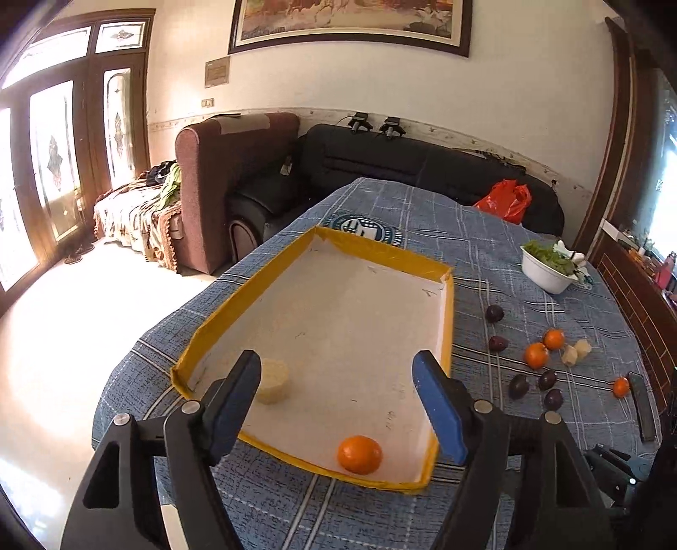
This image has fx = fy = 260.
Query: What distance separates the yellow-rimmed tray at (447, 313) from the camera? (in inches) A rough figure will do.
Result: 12 in
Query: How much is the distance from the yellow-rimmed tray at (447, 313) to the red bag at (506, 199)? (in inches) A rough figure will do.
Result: 42 in
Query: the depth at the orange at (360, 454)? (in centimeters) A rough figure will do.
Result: 16 cm
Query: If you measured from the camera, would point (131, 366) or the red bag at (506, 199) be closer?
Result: point (131, 366)
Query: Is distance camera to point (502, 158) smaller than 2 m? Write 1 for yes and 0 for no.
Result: 1
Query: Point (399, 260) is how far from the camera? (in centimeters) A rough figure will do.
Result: 39 cm
